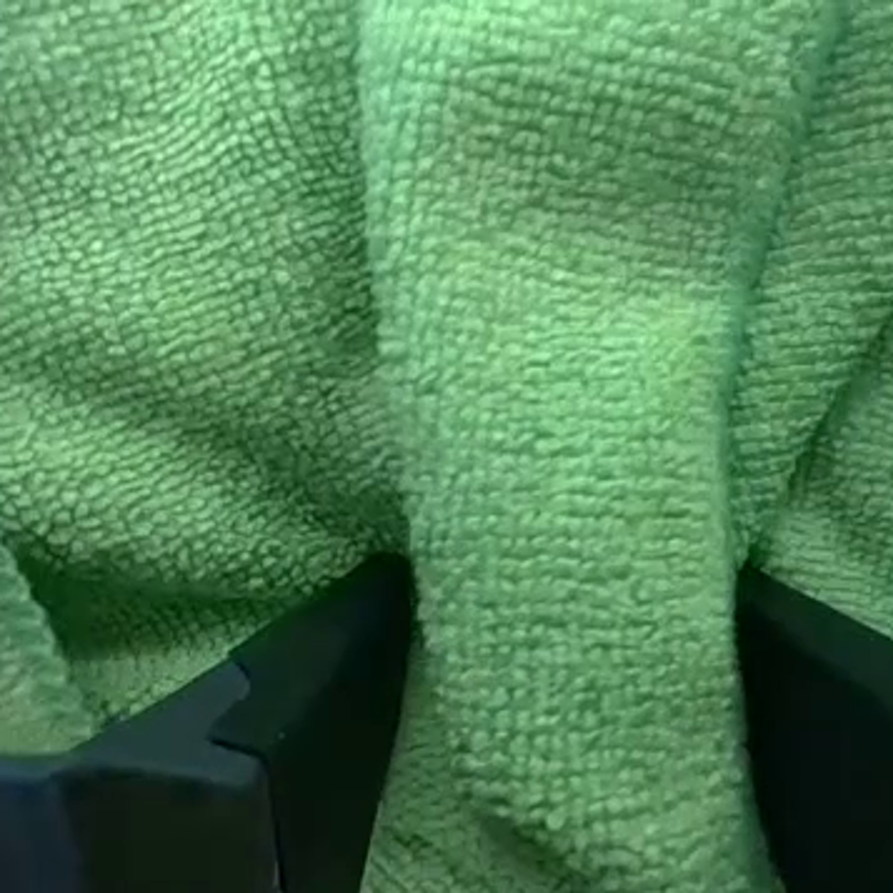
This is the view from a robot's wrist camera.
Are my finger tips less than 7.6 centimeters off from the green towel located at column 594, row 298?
Yes.
